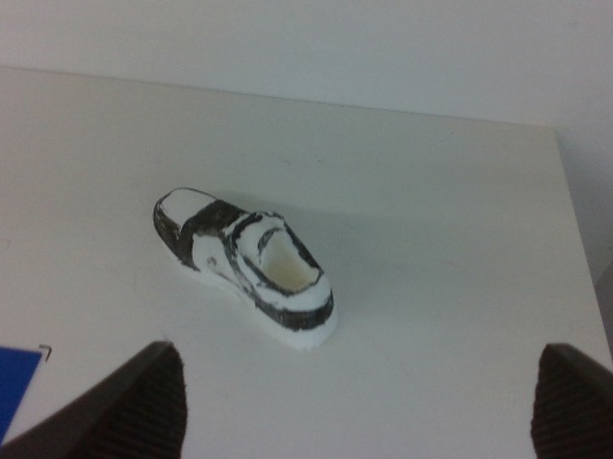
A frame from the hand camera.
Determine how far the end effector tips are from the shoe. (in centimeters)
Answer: 27.6 centimeters
